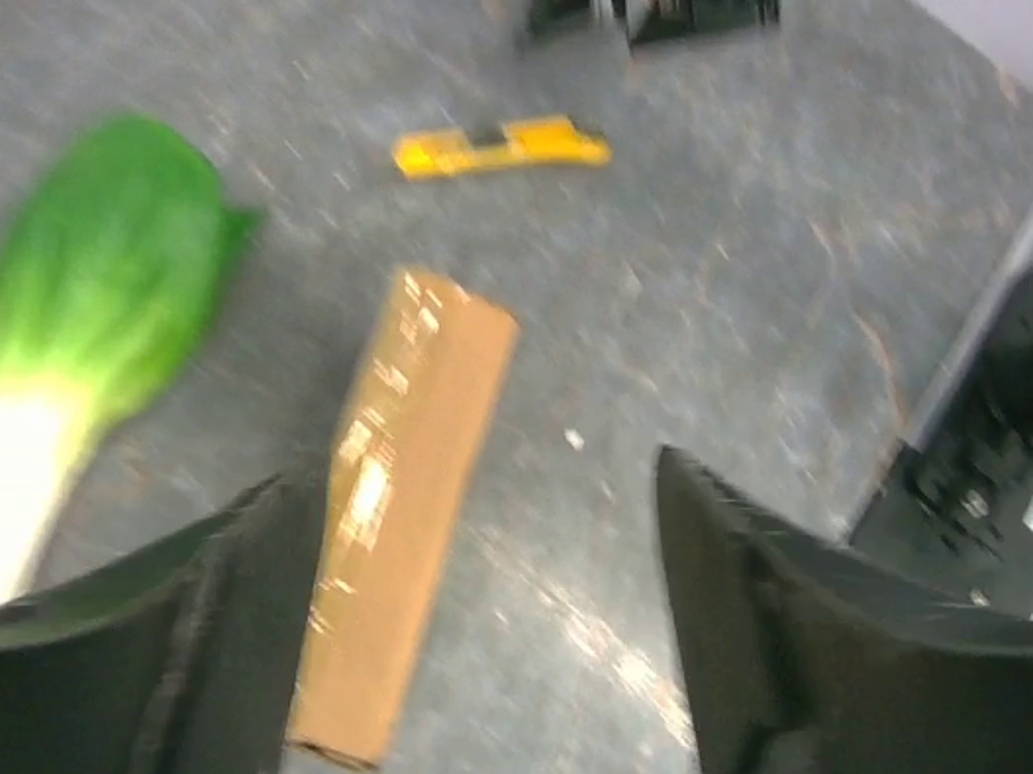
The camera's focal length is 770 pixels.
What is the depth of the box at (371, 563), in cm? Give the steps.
Actual size: about 17.8 cm
Endpoints: (313, 751), (457, 285)
Size in the image = sqrt((457 - 313)^2 + (751 - 285)^2) = 488 px
Depth = focal length * actual size / size in the image = 770 * 17.8 / 488 = 28.1 cm
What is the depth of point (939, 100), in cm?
55.3
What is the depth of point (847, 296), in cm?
47.6
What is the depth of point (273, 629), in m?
0.114
